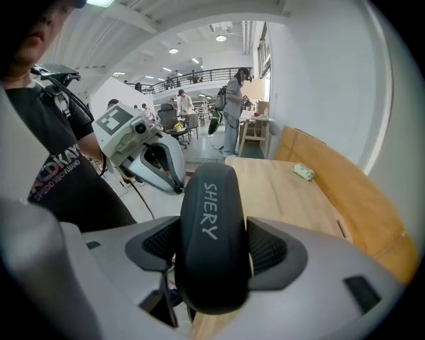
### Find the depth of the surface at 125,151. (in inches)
5.1

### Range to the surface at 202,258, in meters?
0.067

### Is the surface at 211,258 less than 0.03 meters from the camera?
No

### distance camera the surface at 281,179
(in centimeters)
61.1

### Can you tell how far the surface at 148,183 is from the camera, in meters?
0.122

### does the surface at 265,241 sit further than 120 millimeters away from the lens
No

